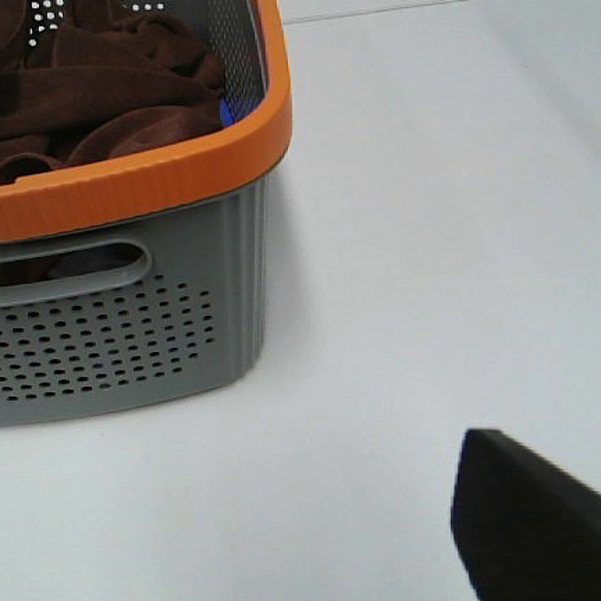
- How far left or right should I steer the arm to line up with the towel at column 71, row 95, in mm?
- Left by 83 millimetres
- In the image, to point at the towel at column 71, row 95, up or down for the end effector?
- Up
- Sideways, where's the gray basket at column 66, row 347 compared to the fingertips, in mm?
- Left by 73 millimetres
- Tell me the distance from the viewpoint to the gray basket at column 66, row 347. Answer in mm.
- ~352 millimetres
